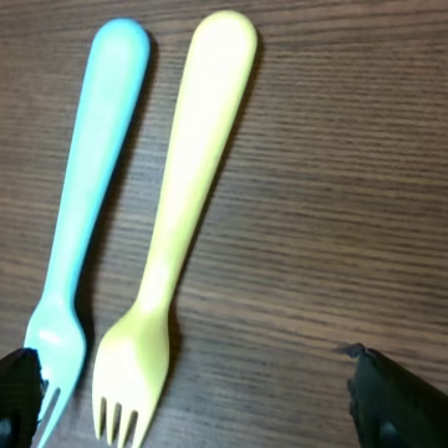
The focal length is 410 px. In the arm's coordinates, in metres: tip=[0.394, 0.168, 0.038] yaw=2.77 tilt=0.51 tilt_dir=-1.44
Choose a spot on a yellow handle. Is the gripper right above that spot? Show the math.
Yellow handle: at (222, 49)
Where the gripper would land: (231, 320)
Gap right in the picture ≈ -0.003 m
Gap up in the picture ≈ 0.090 m
Picture right, in the arm's axes = (cos(yaw), sin(yaw)) = (cos(2.77), sin(2.77)) = (-0.932, 0.363)
Picture up, in the arm's axes = (-sin(yaw), cos(yaw)) = (-0.363, -0.932)
Move = gap right × picture right + gap up × picture up = -0.003 × (-0.932, 0.363) + 0.090 × (-0.363, -0.932) = (-0.030, -0.085) m
New position = tip + move = (0.394, 0.168) + (-0.030, -0.085) = (0.364, 0.083) m
Distance to move = √((-0.030)² + (-0.085)²) = 0.090 m
Lined up (within 0.02 m)? 0.090 ≥ 0.02, so no
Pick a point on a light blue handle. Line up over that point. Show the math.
Light blue handle: at (120, 47)
Where the gripper would land: (231, 320)
Gap right in the picture ≈ -0.039 m
Gap up in the picture ≈ 0.093 m
Picture right, in the arm's axes = (cos(yaw), sin(yaw)) = (cos(2.77), sin(2.77)) = (-0.932, 0.363)
Picture up, in the arm's axes = (-sin(yaw), cos(yaw)) = (-0.363, -0.932)
Move = gap right × picture right + gap up × picture up = -0.039 × (-0.932, 0.363) + 0.093 × (-0.363, -0.932) = (0.003, -0.101) m
New position = tip + move = (0.394, 0.168) + (0.003, -0.101) = (0.397, 0.067) m
Distance to move = √(0.003² + (-0.101)²) = 0.101 m
Lined up before moving (within 0.02 m)? 0.101 ≥ 0.02, so no
